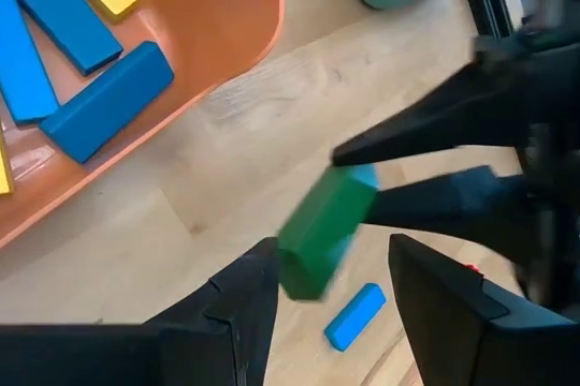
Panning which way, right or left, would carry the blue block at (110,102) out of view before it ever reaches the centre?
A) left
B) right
B)
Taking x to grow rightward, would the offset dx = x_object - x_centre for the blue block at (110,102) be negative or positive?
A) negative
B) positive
A)
